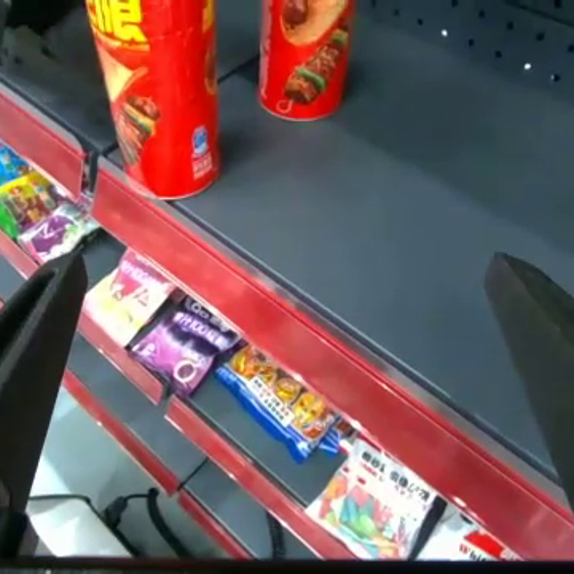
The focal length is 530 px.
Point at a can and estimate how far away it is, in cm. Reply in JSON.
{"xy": [155, 39], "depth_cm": 25.6}
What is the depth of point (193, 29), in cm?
26.2
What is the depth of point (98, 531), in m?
0.896
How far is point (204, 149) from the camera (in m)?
0.327
